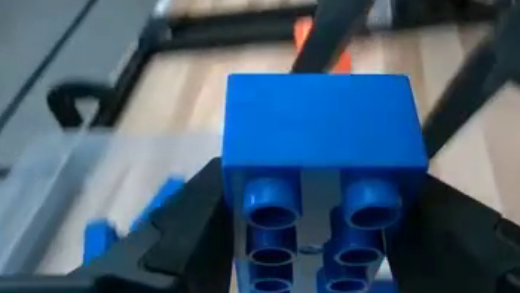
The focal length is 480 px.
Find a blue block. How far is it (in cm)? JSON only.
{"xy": [323, 143], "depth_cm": 7.6}
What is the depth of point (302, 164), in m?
0.074
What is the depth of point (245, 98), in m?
0.081
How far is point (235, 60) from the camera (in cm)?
62.1
